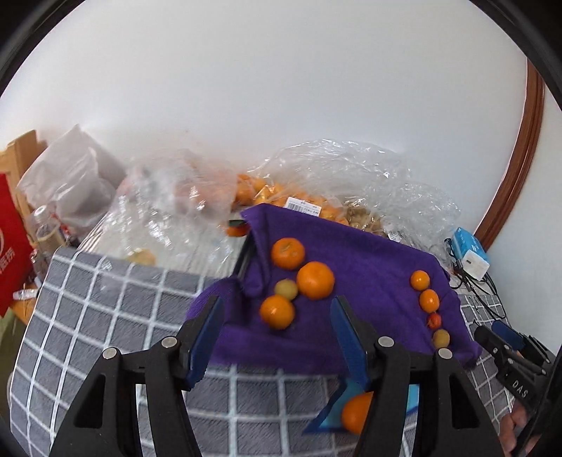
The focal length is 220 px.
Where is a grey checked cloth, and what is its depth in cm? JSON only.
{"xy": [105, 309], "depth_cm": 16.2}
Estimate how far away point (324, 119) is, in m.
0.351
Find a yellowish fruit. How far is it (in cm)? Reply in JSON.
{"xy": [441, 338], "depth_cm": 20.1}
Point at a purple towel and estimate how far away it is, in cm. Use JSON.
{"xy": [369, 267], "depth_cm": 30.5}
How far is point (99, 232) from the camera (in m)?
0.240
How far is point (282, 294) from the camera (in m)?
0.219
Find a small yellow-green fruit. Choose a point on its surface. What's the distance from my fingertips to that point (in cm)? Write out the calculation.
Where the fingertips would meet: at (277, 300), depth: about 13.1 cm
Small yellow-green fruit: at (285, 288), depth: about 22.1 cm
Forward = object depth - fingertip depth = 22.1 - 13.1 = 9.0 cm
Right of the fingertips: about 0.9 cm
Down from the fingertips: about 1.2 cm
Straight-line distance = sqrt(forward^2 + right^2 + down^2) = sqrt(9.0^2 + 0.9^2 + 1.2^2) = 9.1 cm
